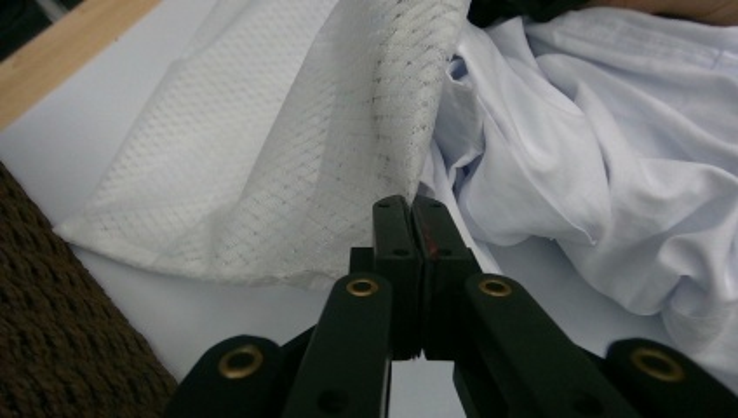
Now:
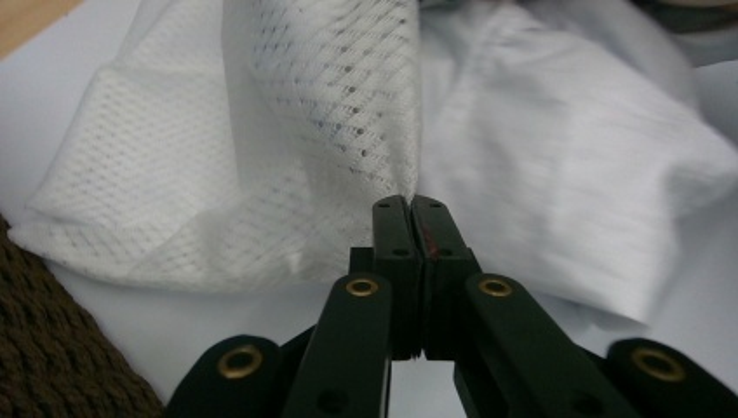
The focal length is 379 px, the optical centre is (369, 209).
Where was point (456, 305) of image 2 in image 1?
on the gripper
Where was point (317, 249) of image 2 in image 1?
hidden
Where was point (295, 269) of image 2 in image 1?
hidden
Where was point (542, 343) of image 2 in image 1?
on the gripper
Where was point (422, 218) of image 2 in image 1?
on the gripper
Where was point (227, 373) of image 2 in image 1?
on the gripper
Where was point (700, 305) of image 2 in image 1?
out of view
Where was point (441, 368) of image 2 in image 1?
hidden
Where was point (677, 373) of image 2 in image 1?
on the gripper
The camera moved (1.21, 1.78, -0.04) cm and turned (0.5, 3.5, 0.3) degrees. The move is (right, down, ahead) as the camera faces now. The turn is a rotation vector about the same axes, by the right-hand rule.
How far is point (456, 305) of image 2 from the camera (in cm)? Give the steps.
Same point in image 1: it moves with the camera, so can't triangulate
Depth ≈ 7.4 cm
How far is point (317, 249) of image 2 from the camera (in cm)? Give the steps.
Same point in image 1: hidden, so can't triangulate
Depth ≈ 16.3 cm
